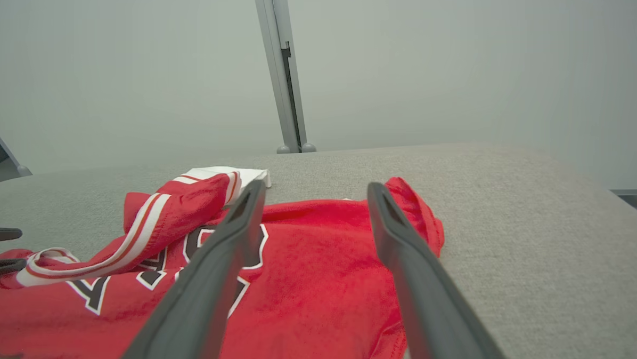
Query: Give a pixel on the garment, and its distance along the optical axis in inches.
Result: (310, 283), 7.3 inches
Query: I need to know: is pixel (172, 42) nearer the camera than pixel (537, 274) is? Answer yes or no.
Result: No
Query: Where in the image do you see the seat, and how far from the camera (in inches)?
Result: I can't find the seat in this picture.
